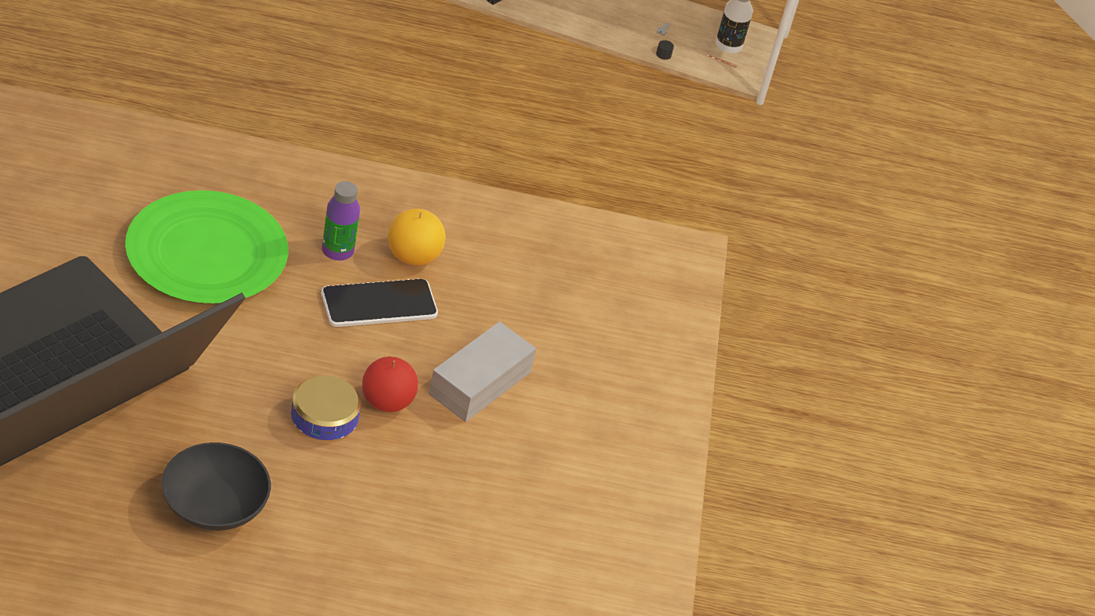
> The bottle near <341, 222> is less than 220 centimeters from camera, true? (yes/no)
no
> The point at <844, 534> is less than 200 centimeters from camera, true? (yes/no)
no
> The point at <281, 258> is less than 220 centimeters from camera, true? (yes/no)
no
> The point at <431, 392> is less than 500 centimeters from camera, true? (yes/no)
yes
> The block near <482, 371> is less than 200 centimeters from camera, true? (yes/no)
no
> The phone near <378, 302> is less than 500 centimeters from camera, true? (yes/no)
yes
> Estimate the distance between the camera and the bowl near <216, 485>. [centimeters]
258 centimeters
